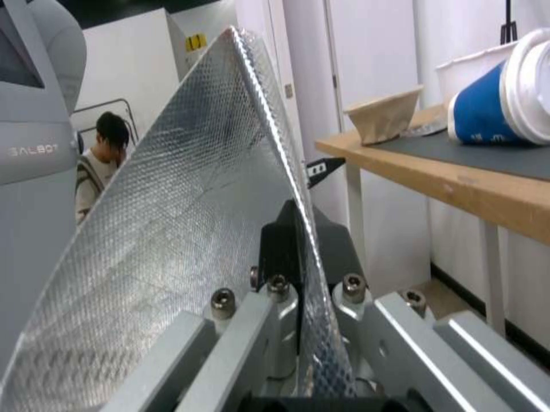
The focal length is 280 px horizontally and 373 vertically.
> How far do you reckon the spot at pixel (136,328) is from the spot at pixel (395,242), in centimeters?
143.9 centimeters
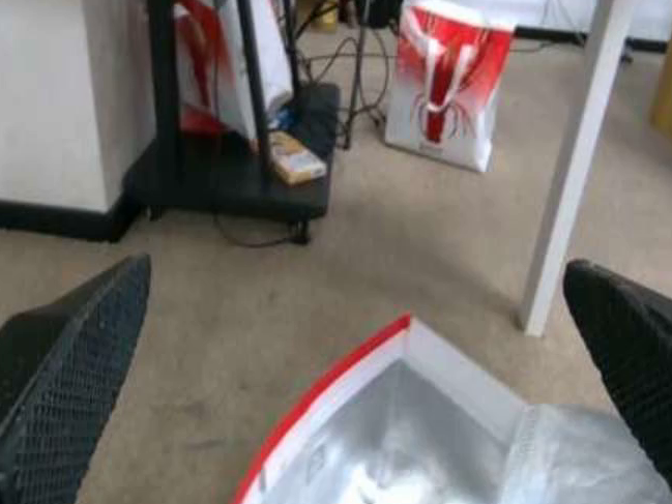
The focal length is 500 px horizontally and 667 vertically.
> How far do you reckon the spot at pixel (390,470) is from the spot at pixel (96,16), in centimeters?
76.7 centimeters
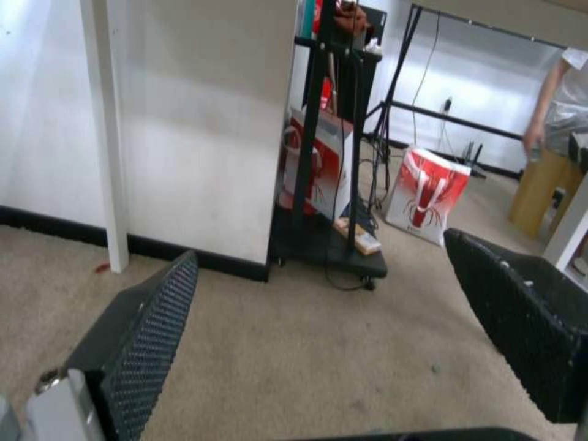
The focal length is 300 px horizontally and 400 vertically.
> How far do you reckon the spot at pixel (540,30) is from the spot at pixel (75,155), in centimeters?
113.8 centimeters
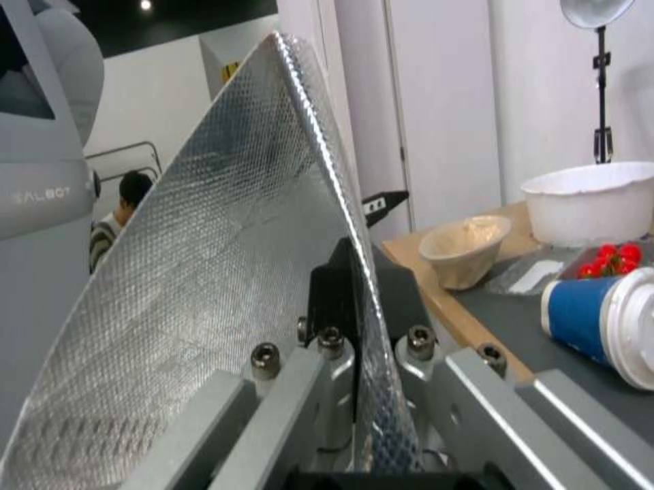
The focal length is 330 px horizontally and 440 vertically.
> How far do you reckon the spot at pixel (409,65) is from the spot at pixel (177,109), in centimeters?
266.3 centimeters
